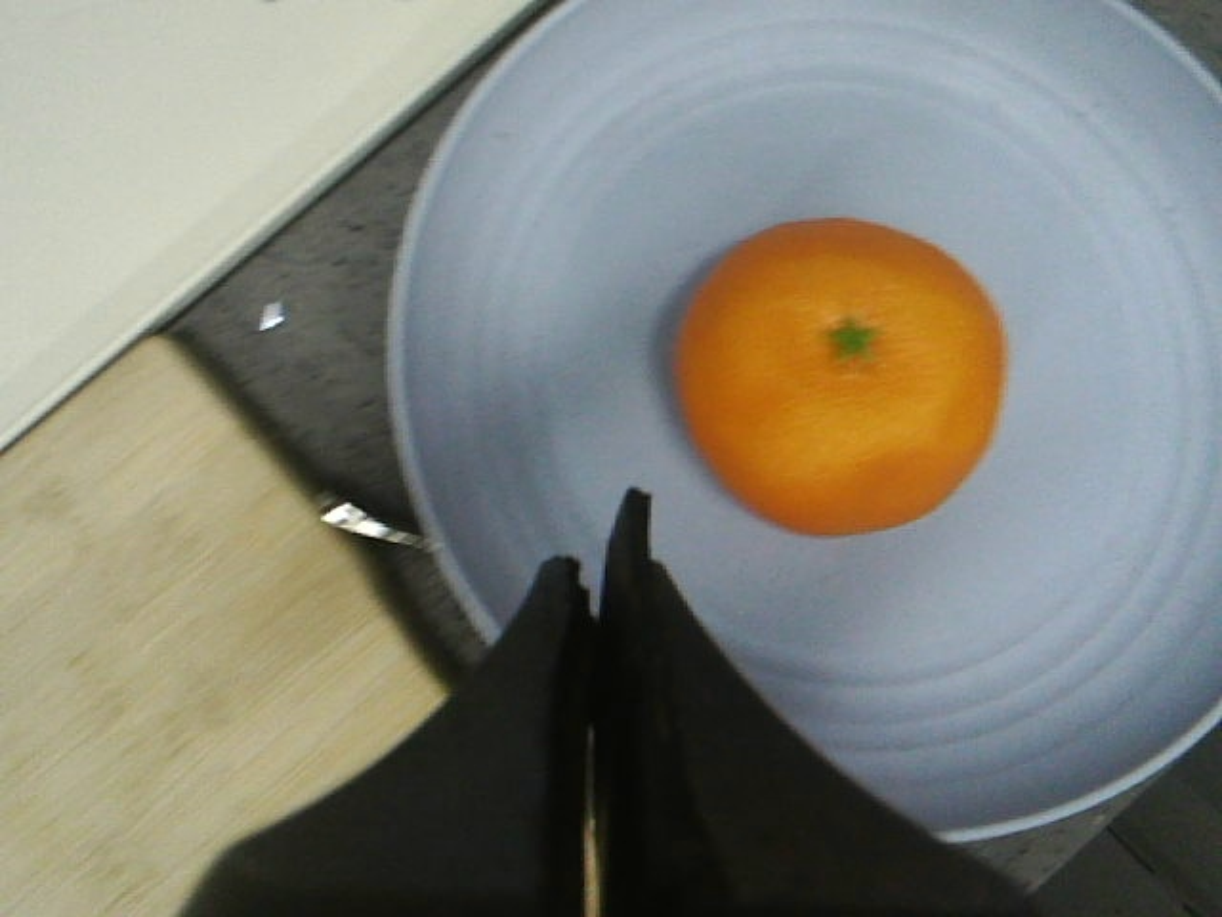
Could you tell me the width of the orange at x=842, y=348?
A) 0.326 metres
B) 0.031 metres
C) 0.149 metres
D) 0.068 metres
D
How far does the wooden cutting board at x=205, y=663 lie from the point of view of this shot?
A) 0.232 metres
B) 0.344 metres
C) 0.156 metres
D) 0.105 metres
A
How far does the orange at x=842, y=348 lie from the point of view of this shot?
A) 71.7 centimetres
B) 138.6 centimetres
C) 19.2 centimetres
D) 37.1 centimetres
C
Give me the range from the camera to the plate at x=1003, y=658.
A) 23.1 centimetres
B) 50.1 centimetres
A
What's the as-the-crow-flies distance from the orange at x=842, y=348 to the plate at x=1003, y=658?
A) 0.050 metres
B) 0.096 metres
B
